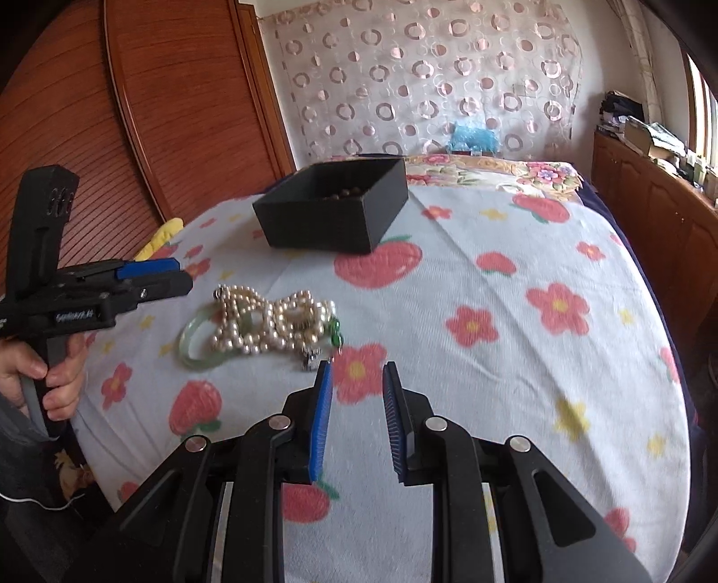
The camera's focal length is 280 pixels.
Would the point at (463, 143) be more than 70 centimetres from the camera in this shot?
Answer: yes
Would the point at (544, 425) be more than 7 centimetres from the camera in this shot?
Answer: yes
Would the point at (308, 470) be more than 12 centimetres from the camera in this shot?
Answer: no
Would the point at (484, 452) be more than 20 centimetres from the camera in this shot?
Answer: no
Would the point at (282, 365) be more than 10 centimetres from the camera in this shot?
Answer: yes
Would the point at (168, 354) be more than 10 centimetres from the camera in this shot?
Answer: yes
